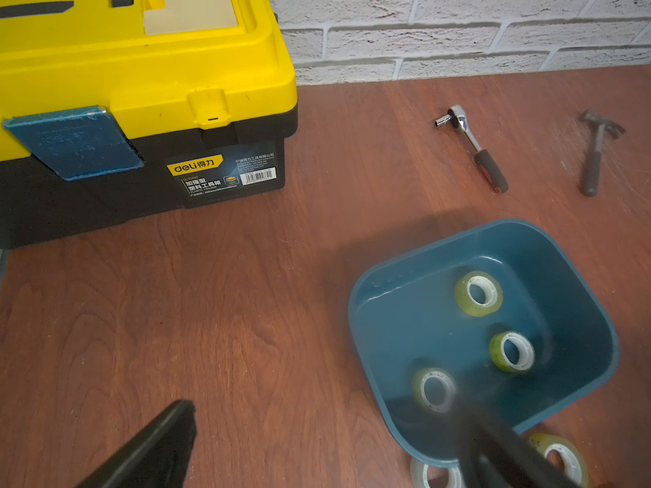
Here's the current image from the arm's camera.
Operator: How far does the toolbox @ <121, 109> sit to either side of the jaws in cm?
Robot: Close to 15cm left.
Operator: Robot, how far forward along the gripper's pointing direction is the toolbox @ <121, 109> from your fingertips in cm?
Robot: It's 16cm.
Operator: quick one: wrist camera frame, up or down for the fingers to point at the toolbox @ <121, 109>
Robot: Shift up, then it points at the toolbox @ <121, 109>.
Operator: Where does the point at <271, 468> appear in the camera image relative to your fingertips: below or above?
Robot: The point at <271, 468> appears below the fingertips in the camera image.
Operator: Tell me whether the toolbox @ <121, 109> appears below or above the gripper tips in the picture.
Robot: In the picture, the toolbox @ <121, 109> is above the gripper tips.
